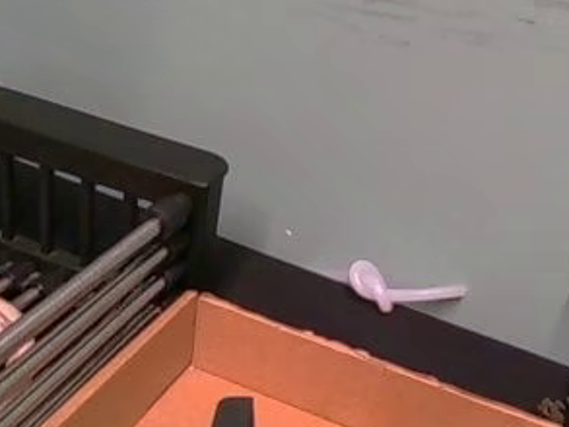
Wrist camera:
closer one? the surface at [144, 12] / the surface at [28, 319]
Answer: surface at [28, 319]
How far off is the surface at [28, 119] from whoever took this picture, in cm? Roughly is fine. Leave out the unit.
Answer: 37
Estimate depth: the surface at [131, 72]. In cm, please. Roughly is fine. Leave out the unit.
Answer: 46
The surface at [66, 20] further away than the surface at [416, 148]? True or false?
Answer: True.
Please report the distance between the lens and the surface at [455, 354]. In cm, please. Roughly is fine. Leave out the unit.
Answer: 39
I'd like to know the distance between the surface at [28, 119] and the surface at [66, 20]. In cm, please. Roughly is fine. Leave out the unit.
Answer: 12
